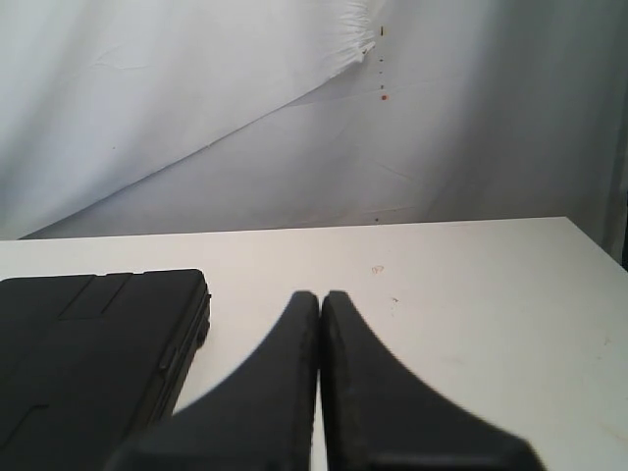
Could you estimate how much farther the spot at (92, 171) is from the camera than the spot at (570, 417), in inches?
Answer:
21.2 inches.
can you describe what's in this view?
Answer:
a mostly empty white tabletop with a flat black box-like object at the left edge. a dark gripper pokes in from the bottom, and a pale wrinkled sheet hangs behind the table.
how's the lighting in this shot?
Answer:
bright on the table, dimmer behind
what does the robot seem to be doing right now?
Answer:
no clear task, gripper isn't holding anything visible
